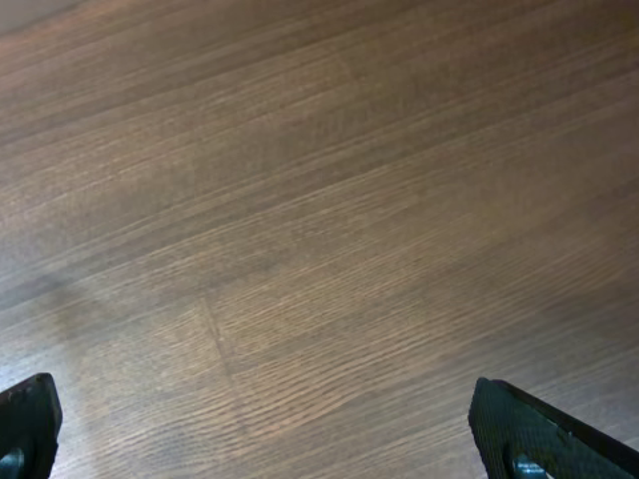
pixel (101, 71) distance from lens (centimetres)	33.9
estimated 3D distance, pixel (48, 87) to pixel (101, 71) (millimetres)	46
